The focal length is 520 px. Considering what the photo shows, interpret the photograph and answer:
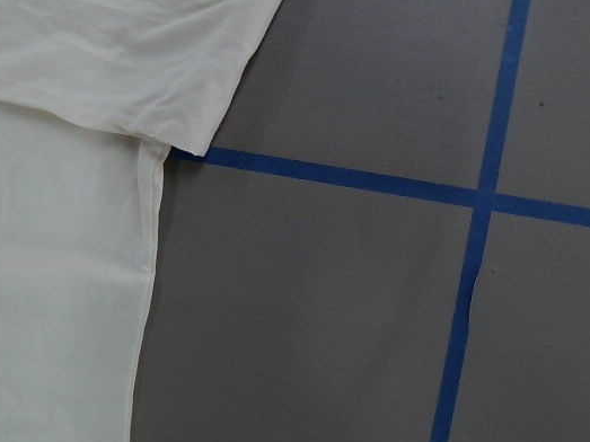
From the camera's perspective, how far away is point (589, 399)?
28.7cm

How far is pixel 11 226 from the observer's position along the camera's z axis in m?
0.289

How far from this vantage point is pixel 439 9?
28.8cm

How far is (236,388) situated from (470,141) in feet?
0.621

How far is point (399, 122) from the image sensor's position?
11.37 inches

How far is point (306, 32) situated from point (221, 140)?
76 millimetres

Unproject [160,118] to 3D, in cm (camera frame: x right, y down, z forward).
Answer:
(-7.1, -5.4, 27.5)

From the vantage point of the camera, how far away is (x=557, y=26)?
28.7 centimetres

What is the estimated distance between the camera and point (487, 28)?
0.288 meters

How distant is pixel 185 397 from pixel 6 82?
0.656ft

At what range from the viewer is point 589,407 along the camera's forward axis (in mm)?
287

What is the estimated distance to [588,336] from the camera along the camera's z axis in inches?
11.28

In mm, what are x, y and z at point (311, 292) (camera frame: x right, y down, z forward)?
(9, 40, 291)

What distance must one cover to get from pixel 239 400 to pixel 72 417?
95 mm

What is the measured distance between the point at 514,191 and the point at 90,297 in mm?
243

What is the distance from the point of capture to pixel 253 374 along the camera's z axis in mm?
292

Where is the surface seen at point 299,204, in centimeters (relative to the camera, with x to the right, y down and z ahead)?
(0.3, -0.9, 29.1)

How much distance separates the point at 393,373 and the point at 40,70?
258mm
